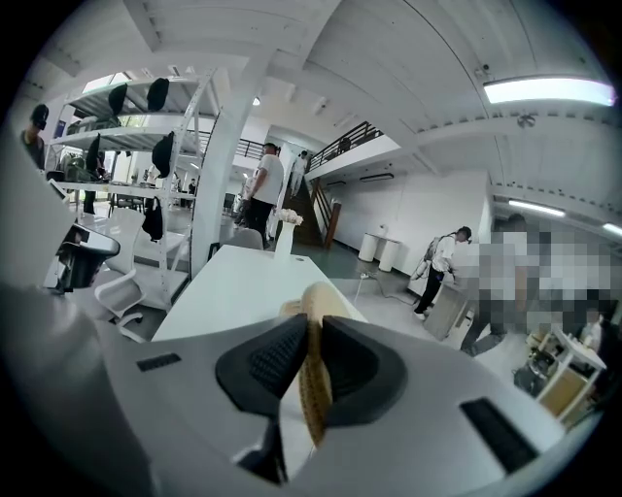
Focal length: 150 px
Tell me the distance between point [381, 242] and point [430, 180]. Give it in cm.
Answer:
approximately 184 cm
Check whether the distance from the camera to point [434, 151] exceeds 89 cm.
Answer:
yep
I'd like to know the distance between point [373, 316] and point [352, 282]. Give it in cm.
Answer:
approximately 62 cm
